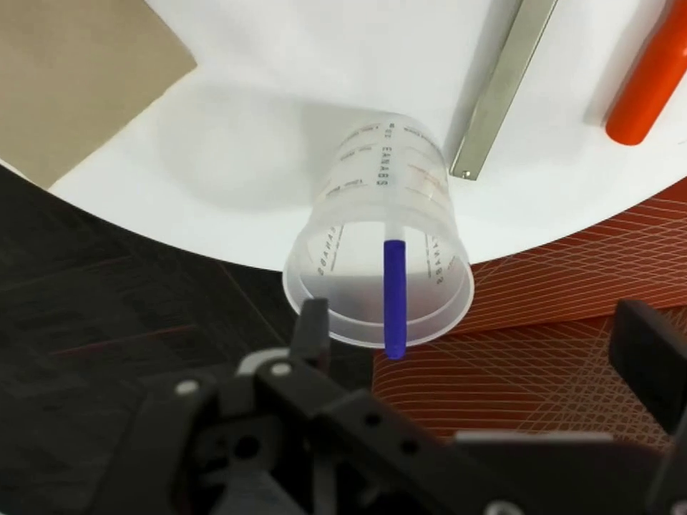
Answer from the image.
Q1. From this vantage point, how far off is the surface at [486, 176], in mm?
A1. About 338 millimetres from the camera.

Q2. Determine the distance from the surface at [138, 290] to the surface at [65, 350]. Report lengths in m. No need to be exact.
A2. Best guess: 0.51 metres.

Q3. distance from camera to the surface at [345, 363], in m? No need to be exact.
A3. Maybe 1.87 metres.

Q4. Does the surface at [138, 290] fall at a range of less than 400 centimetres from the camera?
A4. Yes

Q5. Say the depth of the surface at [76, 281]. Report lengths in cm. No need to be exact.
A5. 164 centimetres.

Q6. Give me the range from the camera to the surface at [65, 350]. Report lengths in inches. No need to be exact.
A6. About 76 inches from the camera.

